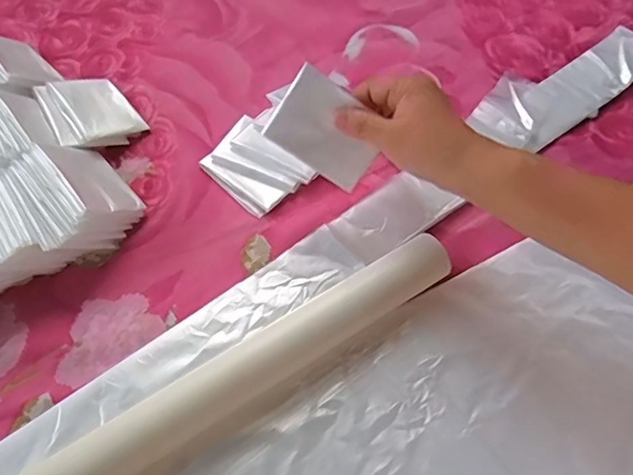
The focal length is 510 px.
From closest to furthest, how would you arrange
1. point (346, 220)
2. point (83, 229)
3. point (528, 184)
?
point (528, 184) → point (83, 229) → point (346, 220)

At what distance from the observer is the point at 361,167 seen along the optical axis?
1.355ft

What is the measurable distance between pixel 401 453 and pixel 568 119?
1.216 ft

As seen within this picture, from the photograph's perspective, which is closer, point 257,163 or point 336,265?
point 336,265

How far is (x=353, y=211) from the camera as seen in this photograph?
0.453 meters

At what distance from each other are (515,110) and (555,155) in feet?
0.188

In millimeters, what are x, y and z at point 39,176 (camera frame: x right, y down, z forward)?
(-224, -49, 401)

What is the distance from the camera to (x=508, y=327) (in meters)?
0.410

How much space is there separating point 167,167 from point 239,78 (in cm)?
13.1

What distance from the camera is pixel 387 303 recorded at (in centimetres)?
40.5

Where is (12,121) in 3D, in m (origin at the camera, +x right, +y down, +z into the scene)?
(-0.263, -0.099, 0.430)

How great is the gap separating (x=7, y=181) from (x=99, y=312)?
0.127 meters

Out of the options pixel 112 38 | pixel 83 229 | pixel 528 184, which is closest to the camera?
pixel 528 184

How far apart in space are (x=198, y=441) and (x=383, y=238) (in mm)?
224

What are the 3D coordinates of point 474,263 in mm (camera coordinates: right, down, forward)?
(135, 24, 449)

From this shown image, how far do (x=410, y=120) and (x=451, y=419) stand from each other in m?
0.216

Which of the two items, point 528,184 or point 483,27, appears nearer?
point 528,184

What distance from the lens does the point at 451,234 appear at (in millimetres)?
462

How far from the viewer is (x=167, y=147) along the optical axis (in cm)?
48.9

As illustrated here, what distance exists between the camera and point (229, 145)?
47.9cm

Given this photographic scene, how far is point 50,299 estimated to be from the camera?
400 mm

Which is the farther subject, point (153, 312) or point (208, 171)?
point (208, 171)

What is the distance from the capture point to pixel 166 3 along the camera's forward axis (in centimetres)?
58.8
